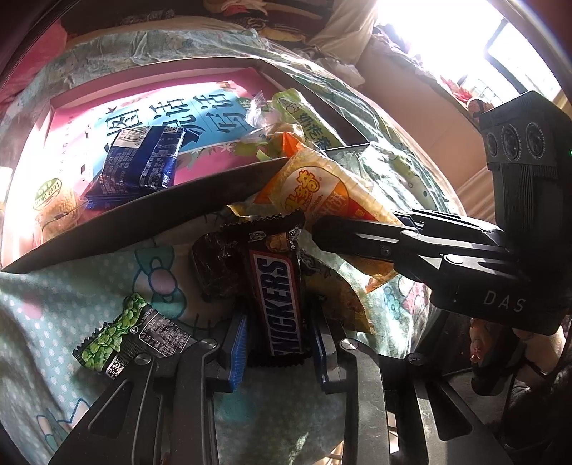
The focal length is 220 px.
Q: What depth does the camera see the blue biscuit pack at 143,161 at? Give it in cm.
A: 10.7 cm
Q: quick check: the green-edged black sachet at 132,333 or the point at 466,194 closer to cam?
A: the green-edged black sachet at 132,333
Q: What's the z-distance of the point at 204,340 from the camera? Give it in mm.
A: 80 mm
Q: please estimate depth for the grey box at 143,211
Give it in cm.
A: 9.5 cm
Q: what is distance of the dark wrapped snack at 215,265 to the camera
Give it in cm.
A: 11.2 cm
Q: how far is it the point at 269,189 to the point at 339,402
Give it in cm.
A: 14.2 cm
